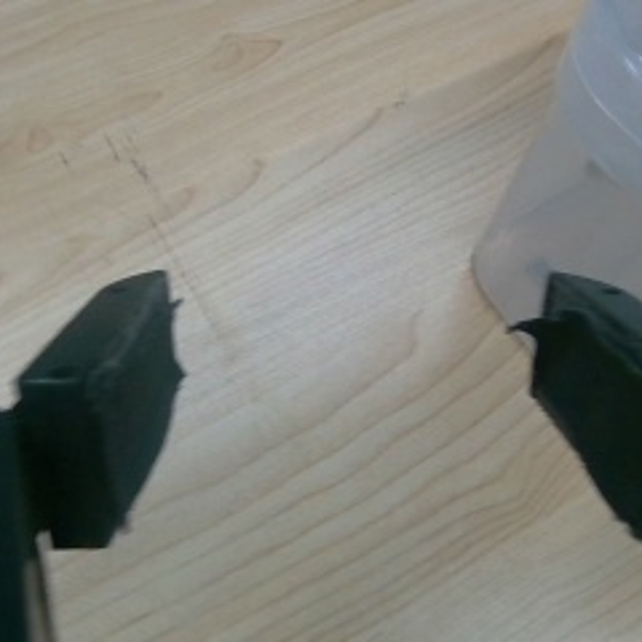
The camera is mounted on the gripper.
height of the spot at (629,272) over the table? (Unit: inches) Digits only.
2.6
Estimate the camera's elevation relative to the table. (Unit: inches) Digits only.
8.0
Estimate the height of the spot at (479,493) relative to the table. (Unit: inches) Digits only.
0.0
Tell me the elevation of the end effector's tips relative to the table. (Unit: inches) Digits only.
3.8
